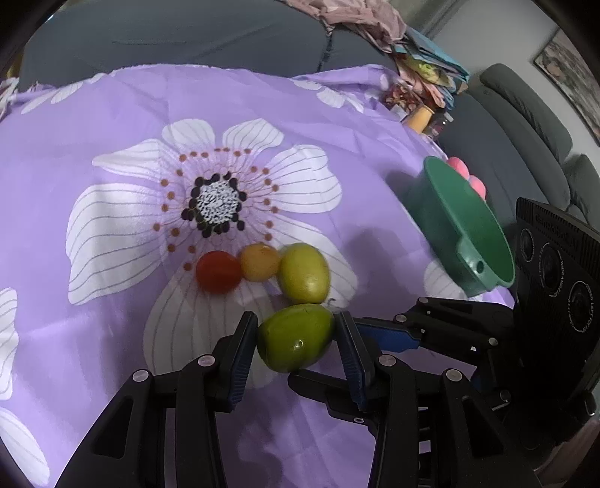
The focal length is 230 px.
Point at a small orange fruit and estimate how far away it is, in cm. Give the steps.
Pixel: (260, 261)
Edges: (240, 267), (280, 256)
Apparent span = sqrt((280 - 240)**2 + (267 - 256)**2) = 41 px
Real span ~ 2.7 cm
Depth = focal length * real span / apparent span = 230 * 2.7 / 41 = 15.1 cm
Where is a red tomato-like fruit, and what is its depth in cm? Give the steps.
Pixel: (218, 271)
Edges: (216, 251), (220, 294)
Apparent span = sqrt((220 - 216)**2 + (294 - 251)**2) = 43 px
Real span ~ 2.6 cm
Depth = focal length * real span / apparent span = 230 * 2.6 / 43 = 13.9 cm
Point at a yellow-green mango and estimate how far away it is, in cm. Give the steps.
Pixel: (305, 272)
Edges: (276, 274), (330, 272)
Apparent span = sqrt((330 - 276)**2 + (274 - 272)**2) = 54 px
Real span ~ 3.6 cm
Depth = focal length * real span / apparent span = 230 * 3.6 / 54 = 15.3 cm
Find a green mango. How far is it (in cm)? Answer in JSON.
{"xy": [296, 337], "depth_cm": 10.2}
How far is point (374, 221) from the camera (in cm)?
21.5
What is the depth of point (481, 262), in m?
0.171
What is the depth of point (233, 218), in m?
0.162
